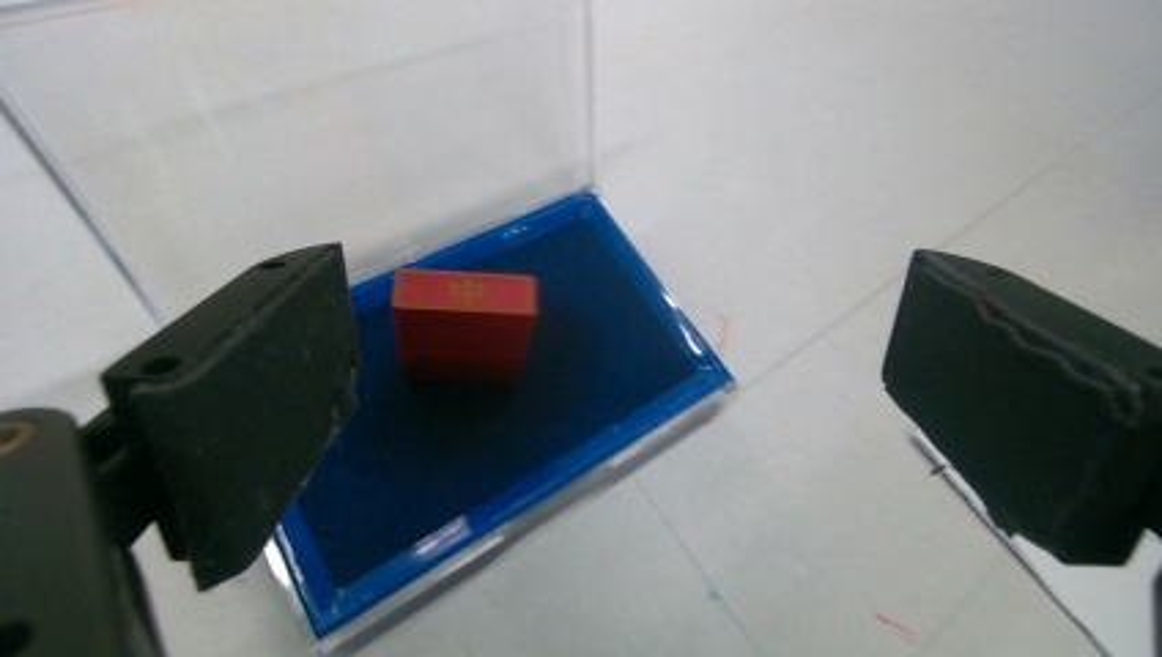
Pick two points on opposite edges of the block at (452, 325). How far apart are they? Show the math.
Real span ~ 3.3 cm
Edges: (396, 323), (533, 330)
Apparent span = sqrt((533 - 396)**2 + (330 - 323)**2) = 137 px
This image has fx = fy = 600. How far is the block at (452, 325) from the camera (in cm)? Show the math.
Depth = focal length * real span / apparent span = 600 * 3.3 / 137 = 14.5 cm
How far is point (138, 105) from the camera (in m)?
0.210
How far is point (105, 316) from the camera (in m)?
0.175
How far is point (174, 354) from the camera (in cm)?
6.2
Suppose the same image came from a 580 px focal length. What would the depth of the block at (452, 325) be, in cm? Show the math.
Depth = focal length * real span / apparent span = 580 * 3.3 / 137 = 14.0 cm
